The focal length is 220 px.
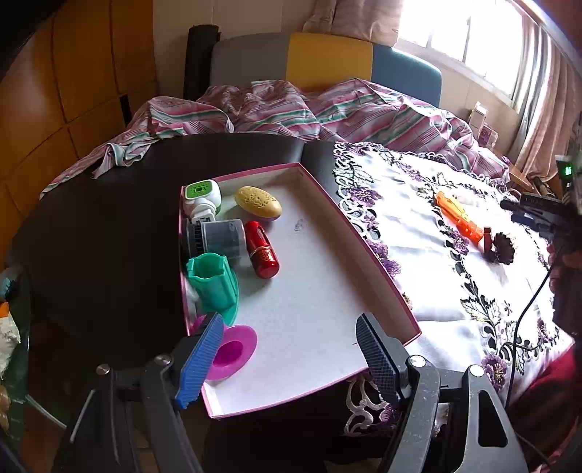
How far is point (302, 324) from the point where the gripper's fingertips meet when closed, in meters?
0.083

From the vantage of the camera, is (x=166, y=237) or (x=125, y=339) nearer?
(x=125, y=339)

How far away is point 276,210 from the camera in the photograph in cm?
27.5

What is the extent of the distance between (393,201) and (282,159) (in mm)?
232

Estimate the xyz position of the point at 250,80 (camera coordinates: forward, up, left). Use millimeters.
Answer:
(794, 805, 178)

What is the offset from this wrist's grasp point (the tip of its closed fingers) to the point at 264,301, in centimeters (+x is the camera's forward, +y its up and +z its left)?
(8.9, -1.3, 2.4)

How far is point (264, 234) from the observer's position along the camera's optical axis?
251 mm

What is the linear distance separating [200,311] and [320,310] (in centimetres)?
12.0

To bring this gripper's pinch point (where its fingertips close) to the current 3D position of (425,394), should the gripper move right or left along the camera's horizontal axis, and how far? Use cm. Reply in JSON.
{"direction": "right", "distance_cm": 4.4}

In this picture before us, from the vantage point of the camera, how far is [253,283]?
23.2 centimetres

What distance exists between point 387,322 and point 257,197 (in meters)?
0.216

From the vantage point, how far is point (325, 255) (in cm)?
26.0

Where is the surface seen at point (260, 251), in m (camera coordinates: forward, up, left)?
(0.229, 0.003, 0.030)

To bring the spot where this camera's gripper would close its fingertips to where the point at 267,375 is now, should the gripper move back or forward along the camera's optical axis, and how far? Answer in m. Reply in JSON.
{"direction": "forward", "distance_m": 0.043}

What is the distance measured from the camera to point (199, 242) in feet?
0.691

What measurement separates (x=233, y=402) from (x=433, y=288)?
10.18 inches

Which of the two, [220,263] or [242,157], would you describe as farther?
[242,157]

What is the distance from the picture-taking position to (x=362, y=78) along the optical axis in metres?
0.728

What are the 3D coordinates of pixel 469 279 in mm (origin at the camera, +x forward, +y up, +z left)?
(253, -37, -269)

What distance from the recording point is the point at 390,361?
73 millimetres

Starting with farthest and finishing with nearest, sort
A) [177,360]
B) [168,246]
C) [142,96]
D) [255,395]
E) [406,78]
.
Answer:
[142,96] > [406,78] > [168,246] > [255,395] > [177,360]

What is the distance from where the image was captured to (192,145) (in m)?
0.475

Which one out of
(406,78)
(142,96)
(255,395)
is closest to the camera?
(255,395)

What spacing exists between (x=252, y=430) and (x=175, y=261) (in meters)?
0.212

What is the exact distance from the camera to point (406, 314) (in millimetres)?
184

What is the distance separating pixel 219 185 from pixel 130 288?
0.642 ft
